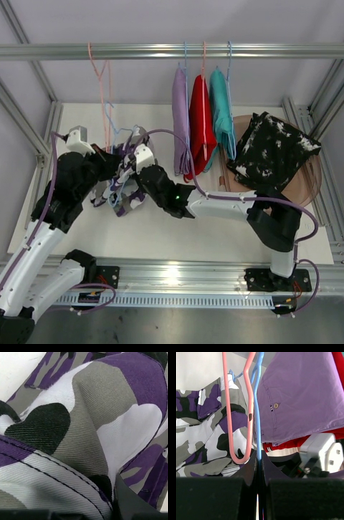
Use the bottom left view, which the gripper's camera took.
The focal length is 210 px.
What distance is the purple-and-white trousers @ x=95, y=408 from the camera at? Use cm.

Approx. 10.7 centimeters

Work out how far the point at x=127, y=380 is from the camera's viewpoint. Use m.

Approx. 0.124 meters

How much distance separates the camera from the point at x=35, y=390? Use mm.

Approx. 347 millimeters

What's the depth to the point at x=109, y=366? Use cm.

Approx. 12.5 centimeters

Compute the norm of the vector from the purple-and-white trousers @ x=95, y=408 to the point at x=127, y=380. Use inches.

Approx. 1.3 inches

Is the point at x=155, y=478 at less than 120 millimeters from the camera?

No

